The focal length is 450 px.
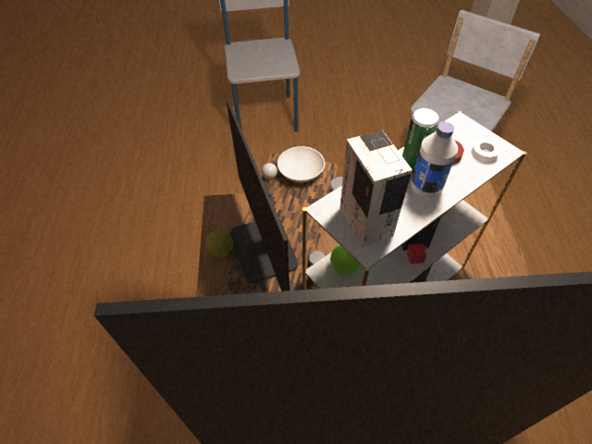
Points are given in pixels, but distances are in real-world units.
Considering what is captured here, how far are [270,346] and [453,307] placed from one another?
309mm

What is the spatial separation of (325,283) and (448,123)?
461 millimetres

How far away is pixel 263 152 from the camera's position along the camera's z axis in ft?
9.65

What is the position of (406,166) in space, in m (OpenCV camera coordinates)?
(0.176, -0.088, 0.712)

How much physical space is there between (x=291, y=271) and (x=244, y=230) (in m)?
0.21

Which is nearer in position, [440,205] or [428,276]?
[440,205]

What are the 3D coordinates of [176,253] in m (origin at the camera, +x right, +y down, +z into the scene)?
(-0.660, 0.176, 2.462)

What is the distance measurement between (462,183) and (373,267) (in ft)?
0.96

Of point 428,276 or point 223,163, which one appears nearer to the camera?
point 428,276

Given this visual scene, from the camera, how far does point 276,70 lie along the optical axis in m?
2.71

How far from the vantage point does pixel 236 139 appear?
4.173 ft

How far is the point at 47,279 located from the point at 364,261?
2.13 m

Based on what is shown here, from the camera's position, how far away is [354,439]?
1.42 meters

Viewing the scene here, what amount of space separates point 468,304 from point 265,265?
768 mm

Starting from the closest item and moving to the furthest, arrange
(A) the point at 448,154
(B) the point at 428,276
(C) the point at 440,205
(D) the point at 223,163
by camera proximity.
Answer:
(A) the point at 448,154, (C) the point at 440,205, (B) the point at 428,276, (D) the point at 223,163

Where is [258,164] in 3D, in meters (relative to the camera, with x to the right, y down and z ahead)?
(-0.241, -0.372, 2.875)

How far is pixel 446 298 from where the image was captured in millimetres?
669

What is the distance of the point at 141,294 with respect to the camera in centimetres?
231.1

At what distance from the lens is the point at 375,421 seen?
1242 millimetres

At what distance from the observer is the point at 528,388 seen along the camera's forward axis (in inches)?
42.77

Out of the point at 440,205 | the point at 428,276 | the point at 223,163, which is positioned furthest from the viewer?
the point at 223,163

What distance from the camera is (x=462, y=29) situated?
241.2 centimetres

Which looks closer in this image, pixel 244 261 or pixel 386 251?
pixel 386 251
